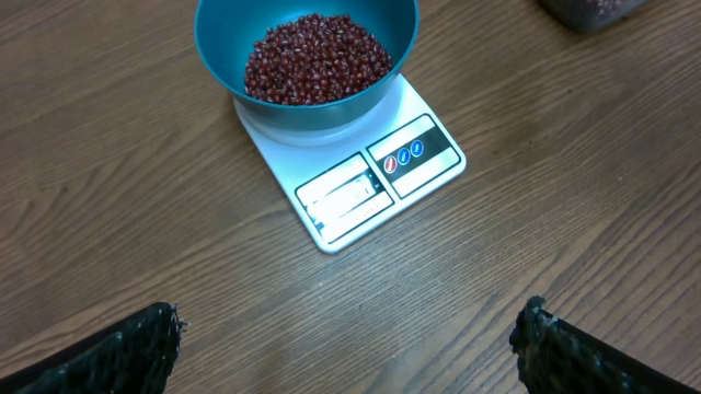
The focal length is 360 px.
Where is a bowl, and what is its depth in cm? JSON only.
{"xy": [232, 21], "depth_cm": 29.5}
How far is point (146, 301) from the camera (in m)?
0.29
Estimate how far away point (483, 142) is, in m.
0.34
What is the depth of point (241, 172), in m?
0.33
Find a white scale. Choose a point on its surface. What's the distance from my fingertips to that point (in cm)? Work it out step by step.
Where the fingertips would meet: pixel (349, 324), depth: about 9.5 cm
White scale: pixel (356, 170), depth: about 30.9 cm
Forward = object depth - fingertip depth = 30.9 - 9.5 = 21.4 cm
Right of the fingertips: about 0.4 cm
Down from the fingertips: about -5.9 cm
Distance = sqrt(forward^2 + right^2 + down^2) = sqrt(21.4^2 + 0.4^2 + (-5.9)^2) = 22.2 cm
